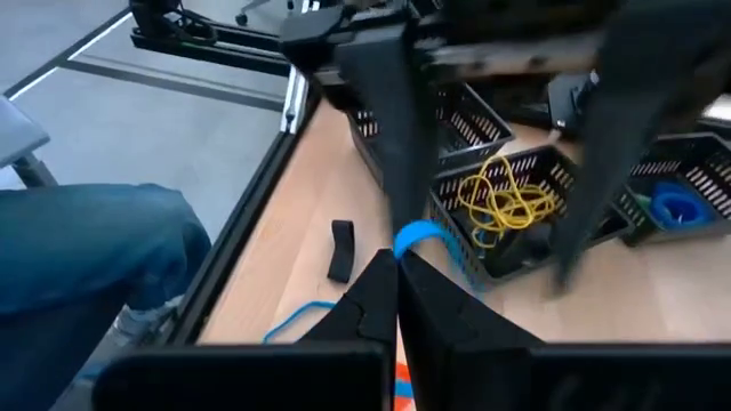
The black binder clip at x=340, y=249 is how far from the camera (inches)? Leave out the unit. 13.2
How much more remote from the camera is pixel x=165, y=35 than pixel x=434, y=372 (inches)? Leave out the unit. 17.4
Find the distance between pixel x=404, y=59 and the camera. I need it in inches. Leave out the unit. 5.1
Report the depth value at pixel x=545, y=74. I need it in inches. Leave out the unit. 5.4
